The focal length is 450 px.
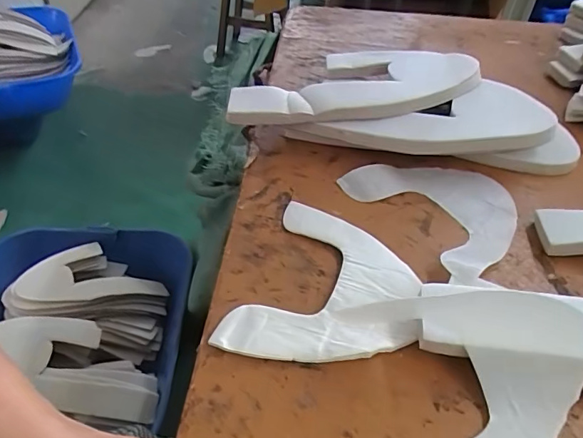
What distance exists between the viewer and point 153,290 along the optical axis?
112.6cm

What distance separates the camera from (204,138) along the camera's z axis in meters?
0.697

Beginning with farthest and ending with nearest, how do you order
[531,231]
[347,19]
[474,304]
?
[347,19], [531,231], [474,304]

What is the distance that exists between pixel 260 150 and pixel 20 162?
4.460ft

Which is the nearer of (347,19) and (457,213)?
(457,213)

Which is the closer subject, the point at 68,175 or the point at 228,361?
the point at 228,361

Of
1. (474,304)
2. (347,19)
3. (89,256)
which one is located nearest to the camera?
(474,304)

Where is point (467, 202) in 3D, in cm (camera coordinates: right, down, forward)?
(20.3, -1.9, 51.6)

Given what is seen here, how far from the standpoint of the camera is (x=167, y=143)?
1.648 m

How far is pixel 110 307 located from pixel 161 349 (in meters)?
0.157

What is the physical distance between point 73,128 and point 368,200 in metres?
1.496

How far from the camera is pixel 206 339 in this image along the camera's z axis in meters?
0.381

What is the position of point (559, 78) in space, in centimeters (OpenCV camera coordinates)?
(42.5, -22.3, 70.8)

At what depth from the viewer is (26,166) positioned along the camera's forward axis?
61.85 inches

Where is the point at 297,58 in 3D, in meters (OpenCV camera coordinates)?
(0.010, -0.272, 0.757)

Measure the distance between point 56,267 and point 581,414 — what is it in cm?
108.1

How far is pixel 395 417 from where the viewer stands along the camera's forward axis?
0.344 metres

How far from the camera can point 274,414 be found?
1.118 ft

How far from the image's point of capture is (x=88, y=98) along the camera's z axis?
1.744 metres

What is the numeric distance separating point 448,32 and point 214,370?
77.0 centimetres

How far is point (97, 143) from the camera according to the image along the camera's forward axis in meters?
1.677

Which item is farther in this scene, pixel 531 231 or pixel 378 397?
pixel 531 231

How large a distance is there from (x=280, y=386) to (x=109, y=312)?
2.618 feet
